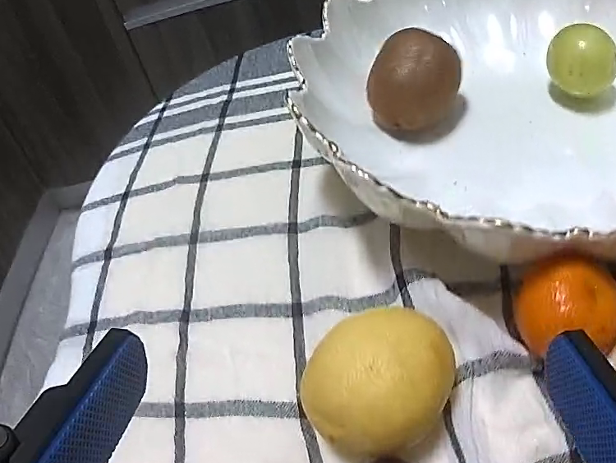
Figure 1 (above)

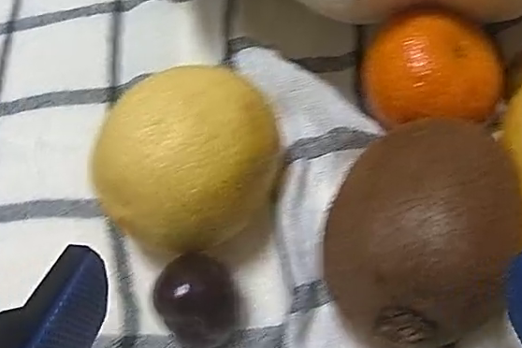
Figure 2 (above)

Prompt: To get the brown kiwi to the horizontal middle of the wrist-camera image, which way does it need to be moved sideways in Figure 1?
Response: left

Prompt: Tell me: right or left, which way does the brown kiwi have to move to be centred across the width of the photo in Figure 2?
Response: left

